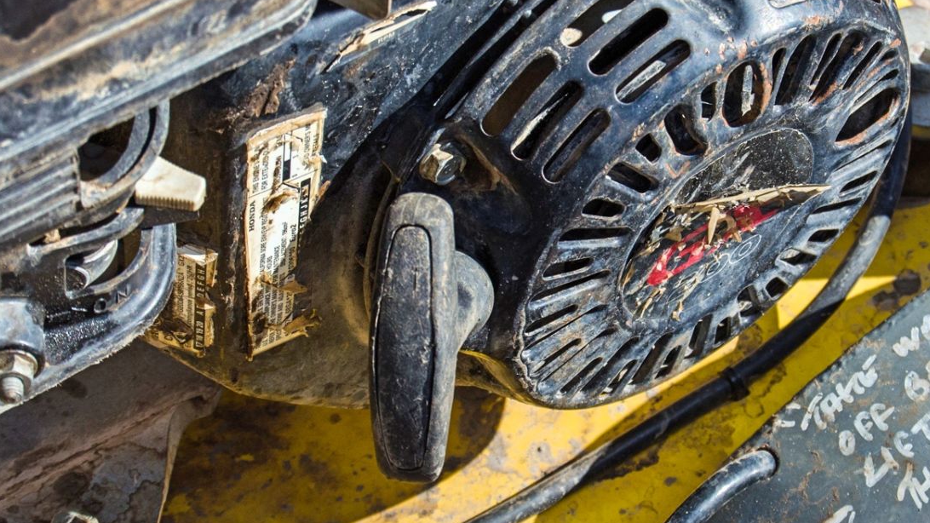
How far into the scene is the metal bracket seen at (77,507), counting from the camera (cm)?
It's about 94.1 centimetres away.
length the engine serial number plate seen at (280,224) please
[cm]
Around 8.1 centimetres, longest side.
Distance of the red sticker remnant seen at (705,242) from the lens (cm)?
Depth: 92.2 centimetres.
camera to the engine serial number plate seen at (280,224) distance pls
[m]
Close to 0.859 metres.
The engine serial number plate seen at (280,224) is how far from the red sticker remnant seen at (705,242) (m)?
Approximately 0.162 metres.
